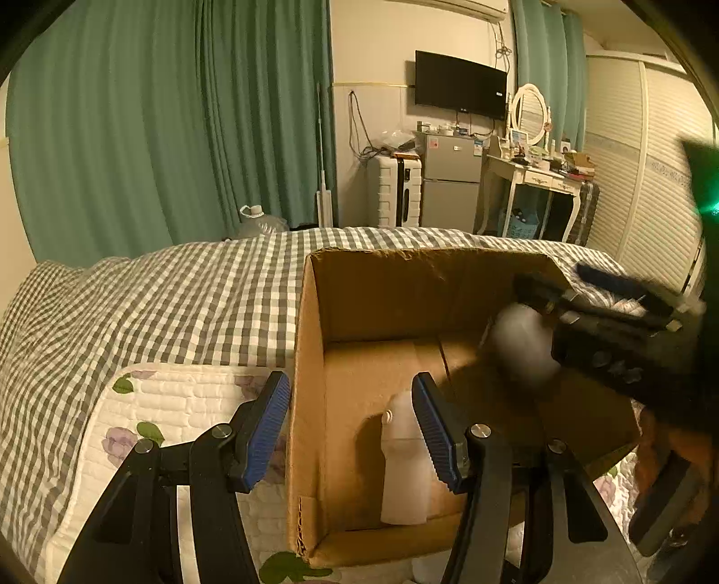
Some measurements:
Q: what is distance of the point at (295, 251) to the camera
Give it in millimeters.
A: 380 mm.
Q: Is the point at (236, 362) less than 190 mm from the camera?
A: No.
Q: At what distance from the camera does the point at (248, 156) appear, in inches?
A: 67.6 in.
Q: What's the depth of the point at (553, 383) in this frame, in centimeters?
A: 18.4 cm.
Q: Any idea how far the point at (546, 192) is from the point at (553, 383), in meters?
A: 2.390 m.
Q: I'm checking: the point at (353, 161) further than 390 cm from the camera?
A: No.
